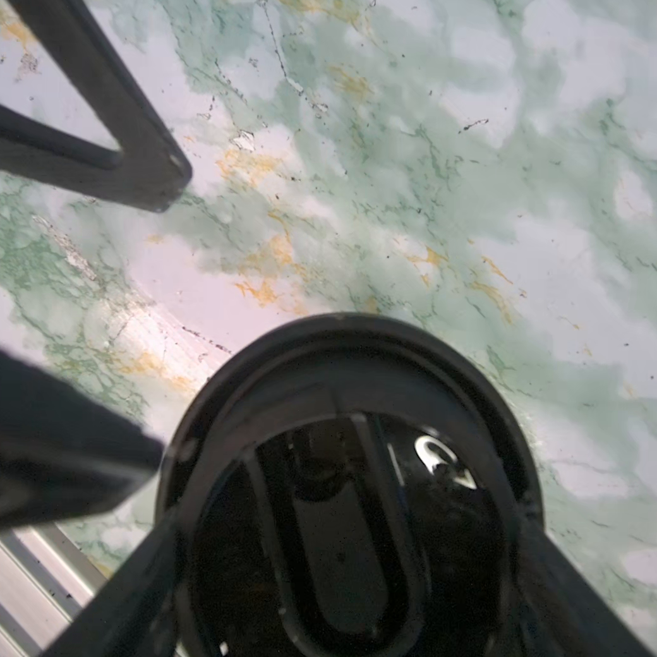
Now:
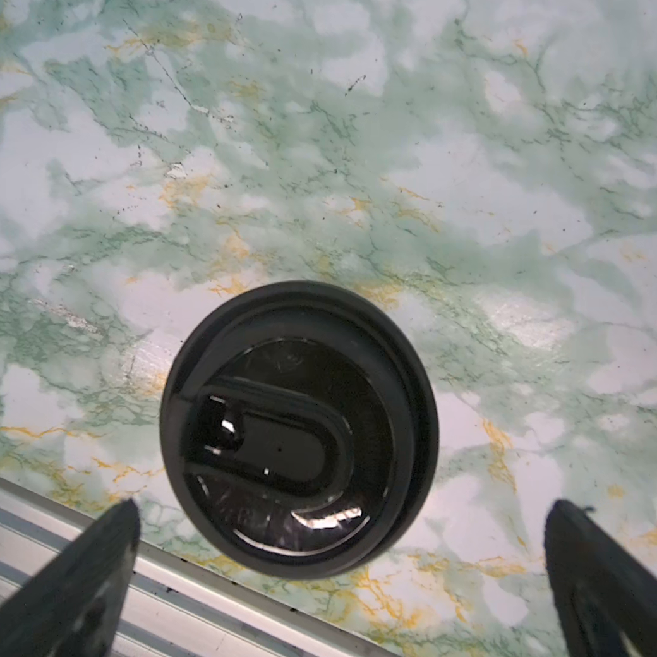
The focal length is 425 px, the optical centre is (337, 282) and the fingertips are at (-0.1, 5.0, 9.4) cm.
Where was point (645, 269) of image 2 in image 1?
out of view
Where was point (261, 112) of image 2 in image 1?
[359, 115]
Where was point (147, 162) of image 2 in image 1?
[216, 119]
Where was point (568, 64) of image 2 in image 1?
out of view
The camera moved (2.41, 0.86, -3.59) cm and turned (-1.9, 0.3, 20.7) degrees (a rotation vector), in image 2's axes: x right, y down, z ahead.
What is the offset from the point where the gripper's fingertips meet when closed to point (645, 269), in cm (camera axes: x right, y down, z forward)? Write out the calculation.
In image 1: out of view, so can't triangulate
Depth by eye ≈ 23.0 cm
Right of the camera = (x − centre x) × depth / focal length = (645 − 337) × 23.0 / 425 = 16.7 cm
Down from the camera = (y − centre y) × depth / focal length = (269 − 282) × 23.0 / 425 = -0.7 cm
Offset = (right, down, depth) − fingertips = (16.7, -0.7, 23.0) − (-0.1, 5.0, 9.4) = (16.8, -5.7, 13.6) cm
Would the fingertips close on that exact spot? no
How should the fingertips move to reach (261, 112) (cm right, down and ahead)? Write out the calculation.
In image 1: (359, 115)
Lens distortion: small, but non-square pixels can throw off triangulation
Depth by eye ≈ 24.0 cm
Right of the camera ≈ -4.4 cm
Down from the camera ≈ -9.1 cm
Offset = (right, down, depth) − fingertips = (-4.4, -9.1, 24.0) − (-0.1, 5.0, 9.4) = (-4.3, -14.1, 14.6) cm
Would the fingertips close on that exact spot? no
